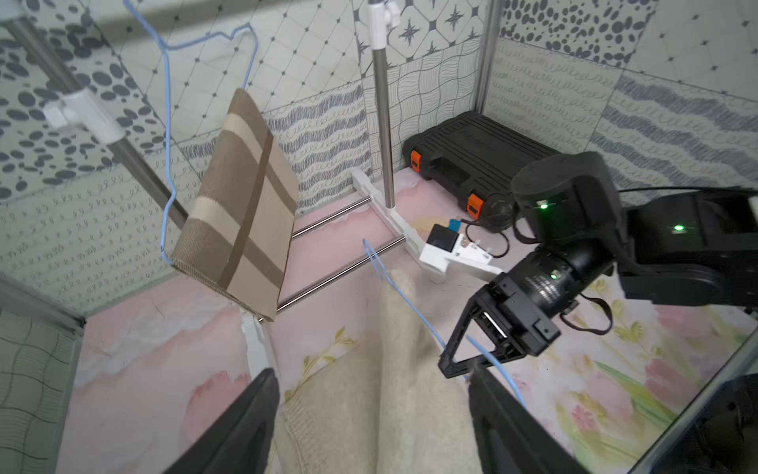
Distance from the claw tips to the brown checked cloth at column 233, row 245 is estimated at 341 millimeters.
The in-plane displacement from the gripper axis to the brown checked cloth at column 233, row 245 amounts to 197 millimeters to the left and 97 millimeters down.
